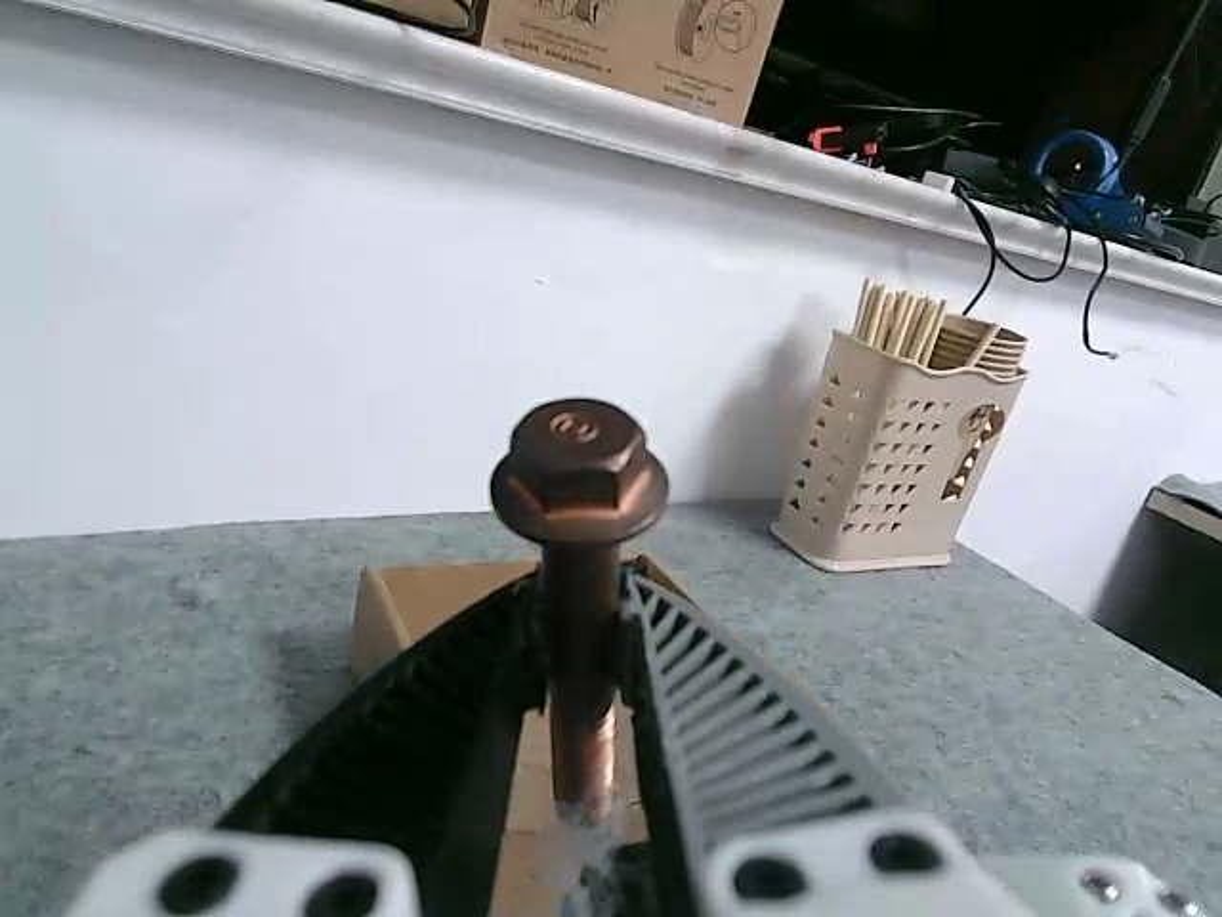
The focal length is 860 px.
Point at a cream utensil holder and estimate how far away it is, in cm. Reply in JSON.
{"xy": [900, 453], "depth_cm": 62.3}
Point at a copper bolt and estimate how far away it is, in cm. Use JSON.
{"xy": [579, 478], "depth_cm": 9.6}
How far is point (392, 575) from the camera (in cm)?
39.4
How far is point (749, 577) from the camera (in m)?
0.603
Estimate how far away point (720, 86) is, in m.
0.590
